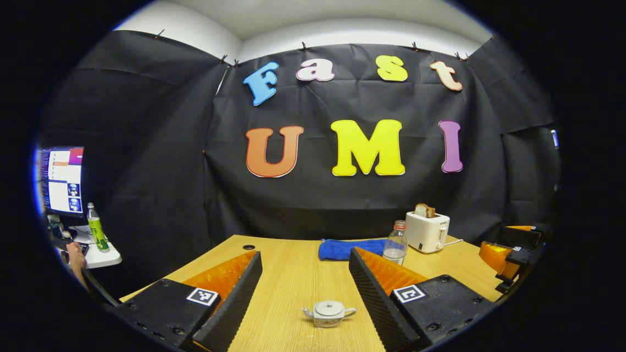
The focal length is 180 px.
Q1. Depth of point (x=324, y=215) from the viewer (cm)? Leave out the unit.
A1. 78.5

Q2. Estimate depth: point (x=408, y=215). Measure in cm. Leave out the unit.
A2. 67.3

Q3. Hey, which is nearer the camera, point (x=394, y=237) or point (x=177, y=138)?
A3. point (x=394, y=237)

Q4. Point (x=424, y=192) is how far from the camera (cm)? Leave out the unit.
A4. 72.9

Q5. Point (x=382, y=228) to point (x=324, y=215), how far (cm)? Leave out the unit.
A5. 29.1

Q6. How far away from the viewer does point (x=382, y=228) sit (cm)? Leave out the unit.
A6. 75.6

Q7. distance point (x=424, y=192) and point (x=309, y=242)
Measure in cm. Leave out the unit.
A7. 61.2

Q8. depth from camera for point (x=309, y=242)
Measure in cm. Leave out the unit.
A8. 76.4

